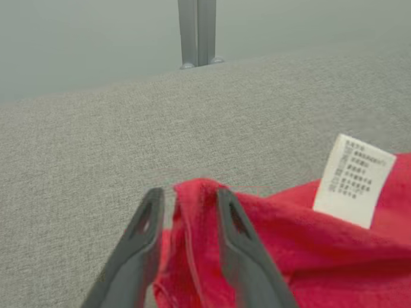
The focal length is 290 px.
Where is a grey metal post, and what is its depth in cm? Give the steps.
Location: (196, 20)
Edges: (179, 22), (215, 22)
Size in the image = 215 − 179 = 36 px
Actual size ≈ 7.5 cm
Depth = focal length × actual size ÷ size in the image = 290 × 7.5 ÷ 36 = 60.4 cm
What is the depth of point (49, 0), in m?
0.49
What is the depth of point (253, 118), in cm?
23.9
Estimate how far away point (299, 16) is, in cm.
62.1
